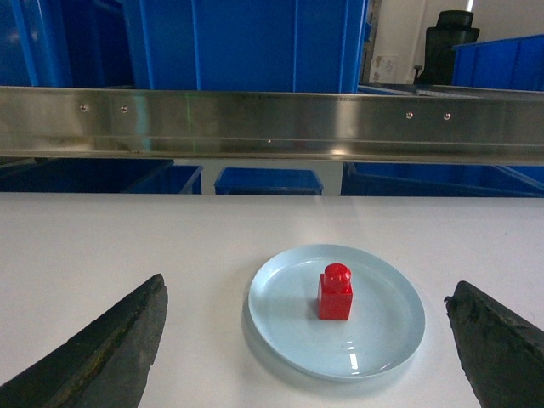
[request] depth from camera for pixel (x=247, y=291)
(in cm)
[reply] 38.7 centimetres
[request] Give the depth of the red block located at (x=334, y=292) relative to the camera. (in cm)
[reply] 33.5 centimetres
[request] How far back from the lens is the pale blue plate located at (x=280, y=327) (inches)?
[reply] 13.5 inches
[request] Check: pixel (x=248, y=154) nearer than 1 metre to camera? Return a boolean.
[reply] true
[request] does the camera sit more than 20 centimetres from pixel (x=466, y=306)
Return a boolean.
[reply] false
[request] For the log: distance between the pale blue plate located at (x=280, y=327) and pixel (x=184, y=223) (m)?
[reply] 0.239 metres
